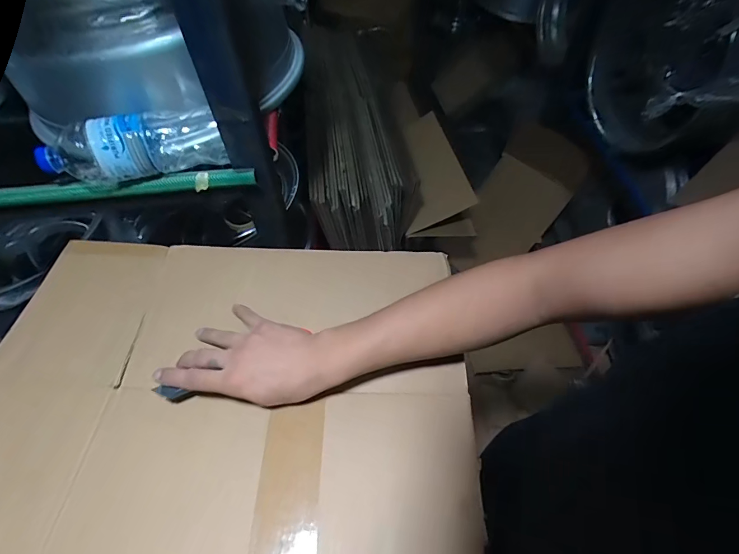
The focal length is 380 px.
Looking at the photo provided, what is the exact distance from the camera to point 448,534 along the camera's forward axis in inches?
13.44

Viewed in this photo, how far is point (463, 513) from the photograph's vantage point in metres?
0.350

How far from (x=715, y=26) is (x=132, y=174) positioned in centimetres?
119.5

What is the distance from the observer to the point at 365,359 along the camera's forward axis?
1.262ft

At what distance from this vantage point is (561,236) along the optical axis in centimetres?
184.9

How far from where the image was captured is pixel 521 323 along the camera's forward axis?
0.372 m

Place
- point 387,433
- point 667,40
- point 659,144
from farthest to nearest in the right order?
point 659,144, point 667,40, point 387,433

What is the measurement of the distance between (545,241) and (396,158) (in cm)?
105.0

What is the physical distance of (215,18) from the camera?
0.366 metres

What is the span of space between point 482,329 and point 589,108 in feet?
4.606

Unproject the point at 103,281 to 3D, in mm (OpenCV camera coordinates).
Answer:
(-346, 6, 489)

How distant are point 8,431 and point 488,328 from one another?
49.3 centimetres

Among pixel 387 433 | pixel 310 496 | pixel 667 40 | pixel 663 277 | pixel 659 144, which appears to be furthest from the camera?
pixel 659 144

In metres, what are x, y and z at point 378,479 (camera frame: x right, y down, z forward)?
(0.008, 0.197, 0.364)

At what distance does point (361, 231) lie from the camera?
1.047 m

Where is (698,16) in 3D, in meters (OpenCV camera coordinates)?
(0.720, -0.569, 0.820)

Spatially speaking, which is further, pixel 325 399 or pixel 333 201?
pixel 333 201

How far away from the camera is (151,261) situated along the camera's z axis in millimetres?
508

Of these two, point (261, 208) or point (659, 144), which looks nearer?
point (261, 208)

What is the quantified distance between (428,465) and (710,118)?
1292mm

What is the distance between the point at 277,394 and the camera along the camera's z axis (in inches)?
14.83

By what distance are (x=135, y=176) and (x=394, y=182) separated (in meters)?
0.721

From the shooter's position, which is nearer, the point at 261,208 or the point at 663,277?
the point at 663,277
